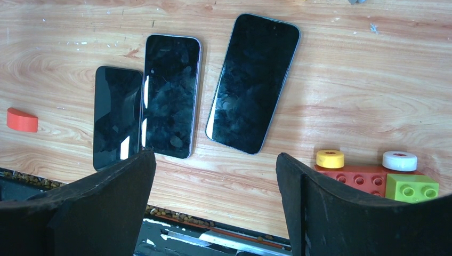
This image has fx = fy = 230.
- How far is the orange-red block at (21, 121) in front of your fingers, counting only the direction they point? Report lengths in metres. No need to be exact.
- I'd say 0.14 m.
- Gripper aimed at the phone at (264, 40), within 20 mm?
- No.
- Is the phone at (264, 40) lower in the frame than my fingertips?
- No.
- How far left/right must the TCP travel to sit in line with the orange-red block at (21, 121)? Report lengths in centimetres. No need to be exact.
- From here, 30 cm left.
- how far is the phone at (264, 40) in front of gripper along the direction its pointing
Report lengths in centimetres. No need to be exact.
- Still 14 cm.
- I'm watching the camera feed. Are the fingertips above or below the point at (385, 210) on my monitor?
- In the photo, the fingertips are above the point at (385, 210).
